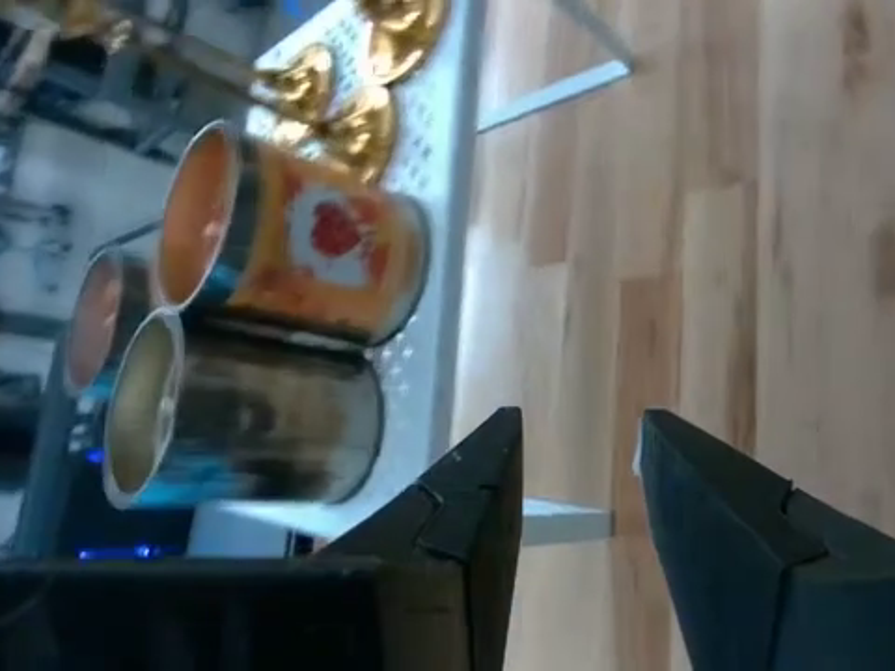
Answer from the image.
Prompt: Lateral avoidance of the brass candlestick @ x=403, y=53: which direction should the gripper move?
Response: Right.

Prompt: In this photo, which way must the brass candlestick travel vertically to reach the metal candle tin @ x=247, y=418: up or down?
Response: Down.

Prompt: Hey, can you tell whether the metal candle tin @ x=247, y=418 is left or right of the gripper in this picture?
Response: Left.

